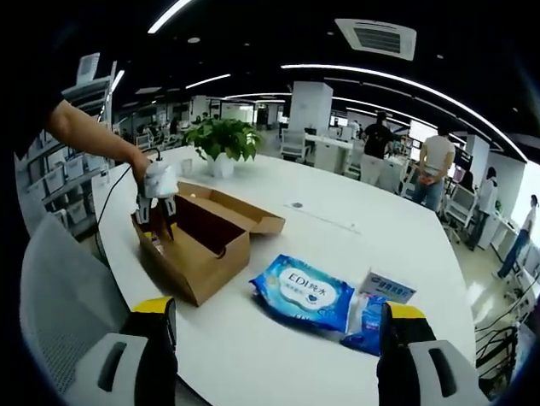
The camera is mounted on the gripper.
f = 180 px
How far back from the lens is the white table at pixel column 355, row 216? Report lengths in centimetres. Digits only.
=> 61.4
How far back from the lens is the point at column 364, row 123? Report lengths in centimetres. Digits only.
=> 520.4
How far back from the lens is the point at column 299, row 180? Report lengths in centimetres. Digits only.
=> 90.7
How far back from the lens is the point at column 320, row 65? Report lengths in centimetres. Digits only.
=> 318.4
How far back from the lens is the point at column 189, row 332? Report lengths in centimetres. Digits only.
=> 22.1
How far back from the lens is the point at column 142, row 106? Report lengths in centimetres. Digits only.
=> 416.4
